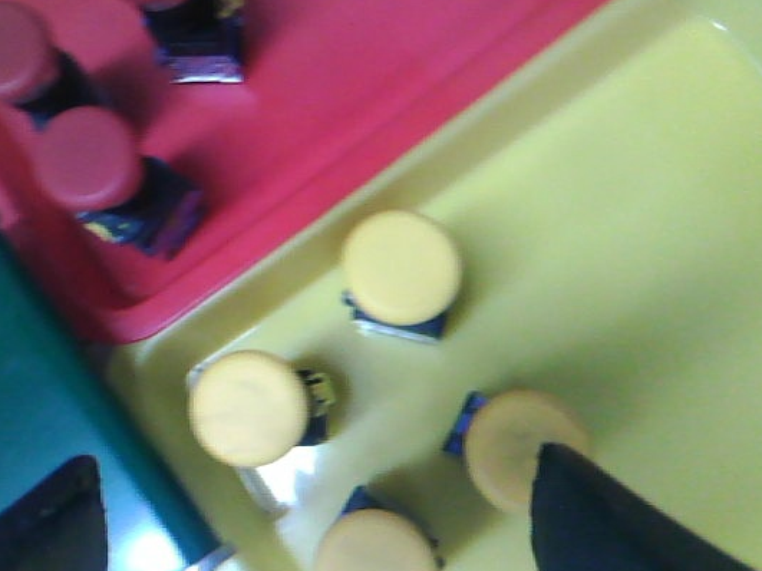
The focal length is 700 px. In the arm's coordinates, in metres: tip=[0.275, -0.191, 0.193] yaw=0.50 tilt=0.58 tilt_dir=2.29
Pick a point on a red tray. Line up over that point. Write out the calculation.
Red tray: at (358, 69)
Going straight down, the gripper lands at: (394, 478)
Gap right in the image ≈ -0.008 m
Gap up in the image ≈ 0.179 m
Image right, in the arm's axes = (cos(yaw), sin(yaw)) = (cos(0.50), sin(0.50)) = (0.878, 0.479)
Image up, in the arm's axes = (-sin(yaw), cos(yaw)) = (-0.479, 0.878)
Move = gap right * image right + gap up * image up = -0.008 * (0.878, 0.479) + 0.179 * (-0.479, 0.878) = (-0.093, 0.153) m
Target = tip + move = (0.275, -0.191) + (-0.093, 0.153) = (0.182, -0.038) m
Length of the move = sqrt((-0.093)^2 + 0.153^2) = 0.179 m
Lined up already (within 0.02 m)? 0.179 >= 0.02, so no
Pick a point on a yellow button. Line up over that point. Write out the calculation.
Yellow button: at (399, 260)
Going straight down, the gripper lands at: (394, 478)
Gap right in the image ≈ 0.010 m
Gap up in the image ≈ 0.070 m
Image right, in the arm's axes = (cos(yaw), sin(yaw)) = (cos(0.50), sin(0.50)) = (0.878, 0.479)
Image up, in the arm's axes = (-sin(yaw), cos(yaw)) = (-0.479, 0.878)
Move = gap right * image right + gap up * image up = 0.010 * (0.878, 0.479) + 0.070 * (-0.479, 0.878) = (-0.025, 0.066) m
Target = tip + move = (0.275, -0.191) + (-0.025, 0.066) = (0.250, -0.125) m
Length of the move = sqrt((-0.025)^2 + 0.066^2) = 0.071 m
Lined up already (within 0.02 m)? 0.071 >= 0.02, so no
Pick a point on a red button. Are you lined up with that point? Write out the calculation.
Red button: at (86, 159)
Going straight down, the gripper lands at: (394, 478)
Gap right in the image ≈ -0.095 m
Gap up in the image ≈ 0.110 m
Image right, in the arm's axes = (cos(yaw), sin(yaw)) = (cos(0.50), sin(0.50)) = (0.878, 0.479)
Image up, in the arm's axes = (-sin(yaw), cos(yaw)) = (-0.479, 0.878)
Move = gap right * image right + gap up * image up = -0.095 * (0.878, 0.479) + 0.110 * (-0.479, 0.878) = (-0.136, 0.051) m
Target = tip + move = (0.275, -0.191) + (-0.136, 0.051) = (0.139, -0.140) m
Length of the move = sqrt((-0.136)^2 + 0.051^2) = 0.145 m
Lined up (within 0.02 m)? 0.145 >= 0.02, so no
